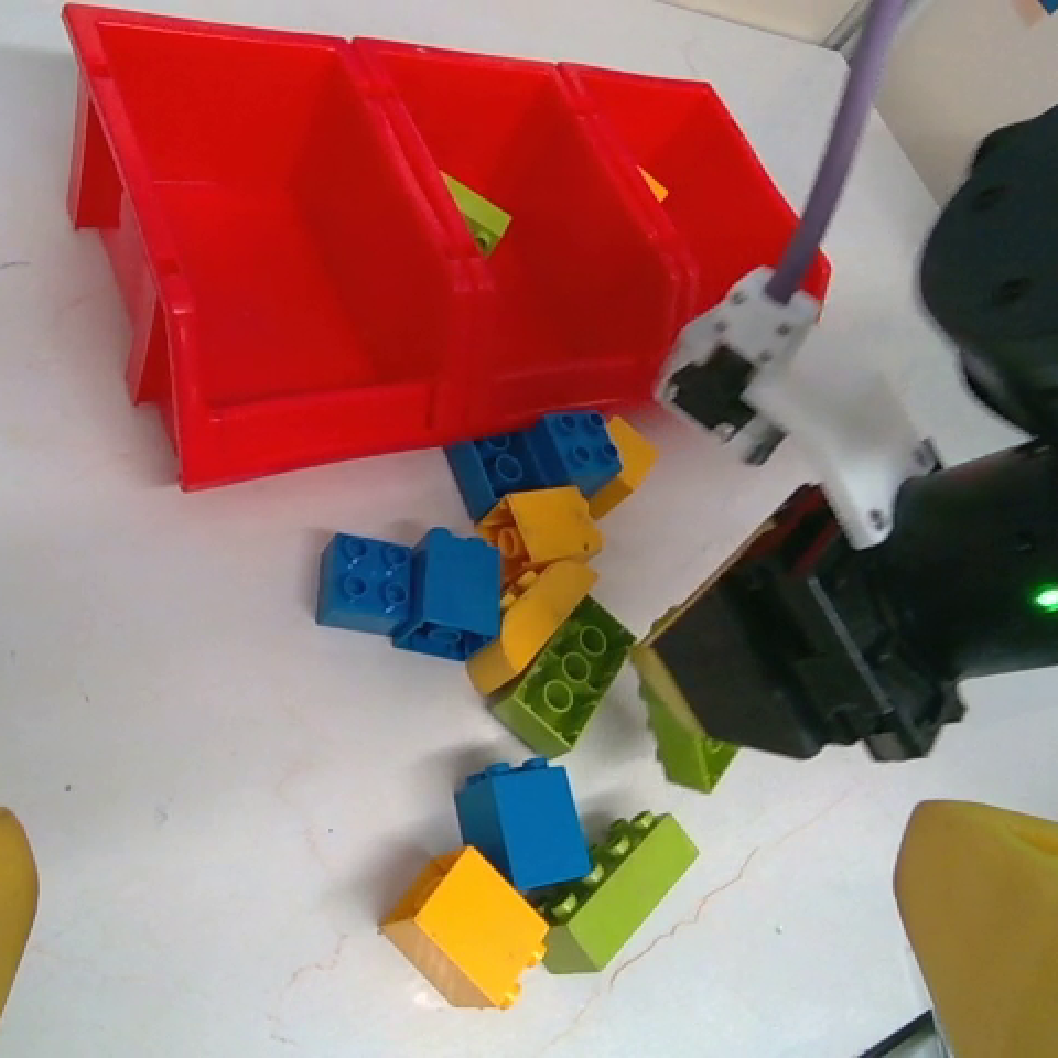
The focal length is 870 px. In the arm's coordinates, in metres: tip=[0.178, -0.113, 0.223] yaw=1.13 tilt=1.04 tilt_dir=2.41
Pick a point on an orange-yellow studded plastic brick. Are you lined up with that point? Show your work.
Orange-yellow studded plastic brick: pixel (463, 926)
Going straight down, the gripper lands at: (162, 966)
Gap right in the image ≈ 0.087 m
Gap up in the image ≈ 0.011 m
Image right, in the arm's axes = (cos(yaw), sin(yaw)) = (cos(1.13), sin(1.13)) = (0.427, 0.904)
Image up, in the arm's axes = (-sin(yaw), cos(yaw)) = (-0.904, 0.427)
Move = gap right * image right + gap up * image up = 0.087 * (0.427, 0.904) + 0.011 * (-0.904, 0.427) = (0.027, 0.083) m
Target = tip + move = (0.178, -0.113) + (0.027, 0.083) = (0.205, -0.030) m
Distance to move = sqrt(0.027^2 + 0.083^2) = 0.087 m
Lined up (within 0.02 m)? 0.087 >= 0.02, so no
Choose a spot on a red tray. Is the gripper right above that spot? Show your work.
Red tray: pixel (322, 318)
Going straight down, the gripper lands at: (162, 966)
Gap right in the image ≈ 0.030 m
Gap up in the image ≈ 0.267 m
Image right, in the arm's axes = (cos(yaw), sin(yaw)) = (cos(1.13), sin(1.13)) = (0.427, 0.904)
Image up, in the arm's axes = (-sin(yaw), cos(yaw)) = (-0.904, 0.427)
Move = gap right * image right + gap up * image up = 0.030 * (0.427, 0.904) + 0.267 * (-0.904, 0.427) = (-0.229, 0.141) m
Target = tip + move = (0.178, -0.113) + (-0.229, 0.141) = (-0.051, 0.028) m
Distance to move = sqrt((-0.229)^2 + 0.141^2) = 0.269 m
Lined up (within 0.02 m)? 0.269 >= 0.02, so no
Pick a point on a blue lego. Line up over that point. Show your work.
Blue lego: pixel (519, 816)
Going straight down, the gripper lands at: (162, 966)
Gap right in the image ≈ 0.108 m
Gap up in the image ≈ 0.047 m
Image right, in the arm's axes = (cos(yaw), sin(yaw)) = (cos(1.13), sin(1.13)) = (0.427, 0.904)
Image up, in the arm's axes = (-sin(yaw), cos(yaw)) = (-0.904, 0.427)
Move = gap right * image right + gap up * image up = 0.108 * (0.427, 0.904) + 0.047 * (-0.904, 0.427) = (0.004, 0.118) m
Target = tip + move = (0.178, -0.113) + (0.004, 0.118) = (0.182, 0.005) m
Distance to move = sqrt(0.004^2 + 0.118^2) = 0.118 m
Lined up before moving (within 0.02 m)? 0.118 >= 0.02, so no
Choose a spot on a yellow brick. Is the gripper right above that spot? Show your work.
Yellow brick: pixel (635, 452)
Going straight down, the gripper lands at: (162, 966)
Gap right in the image ≈ 0.177 m
Gap up in the image ≈ 0.217 m
Image right, in the arm's axes = (cos(yaw), sin(yaw)) = (cos(1.13), sin(1.13)) = (0.427, 0.904)
Image up, in the arm's axes = (-sin(yaw), cos(yaw)) = (-0.904, 0.427)
Move = gap right * image right + gap up * image up = 0.177 * (0.427, 0.904) + 0.217 * (-0.904, 0.427) = (-0.121, 0.253) m
Target = tip + move = (0.178, -0.113) + (-0.121, 0.253) = (0.057, 0.140) m
Distance to move = sqrt((-0.121)^2 + 0.253^2) = 0.280 m
Lined up (within 0.02 m)? 0.280 >= 0.02, so no
